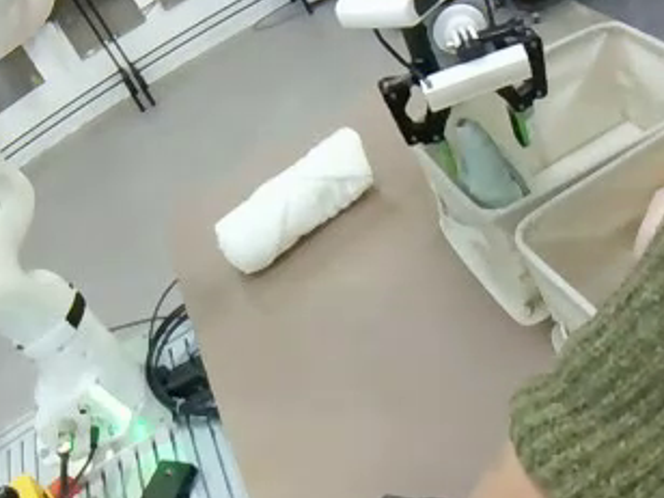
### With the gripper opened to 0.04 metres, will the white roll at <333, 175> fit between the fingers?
no

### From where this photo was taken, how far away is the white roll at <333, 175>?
Its depth is about 948 millimetres.

